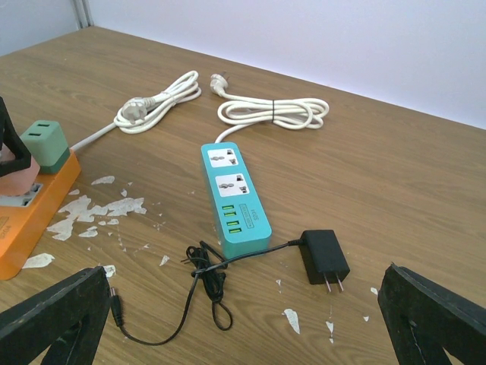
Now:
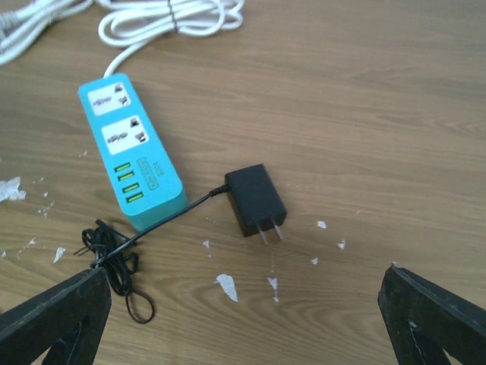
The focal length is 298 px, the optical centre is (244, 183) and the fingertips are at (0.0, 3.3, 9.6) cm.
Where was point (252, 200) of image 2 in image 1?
[323, 254]
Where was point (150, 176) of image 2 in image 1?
[248, 218]
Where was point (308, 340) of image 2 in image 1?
out of view
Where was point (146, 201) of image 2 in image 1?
[243, 235]
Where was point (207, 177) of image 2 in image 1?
[284, 232]
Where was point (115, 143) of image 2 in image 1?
[224, 189]
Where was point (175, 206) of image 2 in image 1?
[262, 245]
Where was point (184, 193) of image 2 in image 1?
[270, 237]
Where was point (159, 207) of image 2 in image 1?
[251, 242]
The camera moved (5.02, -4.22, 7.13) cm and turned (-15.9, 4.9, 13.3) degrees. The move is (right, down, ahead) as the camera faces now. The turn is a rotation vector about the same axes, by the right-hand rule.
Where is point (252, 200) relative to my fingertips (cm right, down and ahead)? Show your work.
In image 1: (323, 254)
Lens distortion: small
With the camera's turn undone = (323, 254) rotated by (15.9, -4.9, -13.3) degrees = (299, 154)
Shift in x = 299 - 252 = 47 px
Pixels from centre = 299 - 244 = 55 px
Depth = (focal length × move right - pixels from centre × move ahead) / shift = (298 × 5.02 - 55 × 7.13) / 47 = (1495.96 - 392.15) / 47 = 1103.81 / 47 = 23.5 cm
Right of the camera = (x - centre x) × depth / focal length = (252 - 244) × 23.5 / 298 = 0.6 cm
Down from the camera = (y - centre y) × depth / focal length = (200 - 183) × 23.5 / 298 = 1.3 cm
Offset = (right, down, depth) - fingertips = (0.6, 1.3, 23.5) - (0.0, 3.3, 9.6) = (0.6, -2.0, 13.9) cm
Is that point where the fingertips would close? no
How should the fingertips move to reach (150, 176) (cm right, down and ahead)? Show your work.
In image 1: (248, 218)
Lens distortion: small
With the camera's turn undone = (248, 218) rotated by (15.9, -4.9, -13.3) degrees = (221, 137)
Shift in x = 221 - 150 = 71 px
Pixels from centre = 221 - 244 = -23 px
Depth = (focal length × move right - pixels from centre × move ahead) / shift = (298 × 5.02 - (-23) × 7.13) / 71 = (1495.96 - (-163.99)) / 71 = 1659.95 / 71 = 23.4 cm
Right of the camera = (x - centre x) × depth / focal length = (150 - 244) × 23.4 / 298 = -7.4 cm
Down from the camera = (y - centre y) × depth / focal length = (176 - 183) × 23.4 / 298 = -0.5 cm
Offset = (right, down, depth) - fingertips = (-7.4, -0.5, 23.4) - (0.0, 3.3, 9.6) = (-7.4, -3.8, 13.8) cm
Is that point where the fingertips would close? no
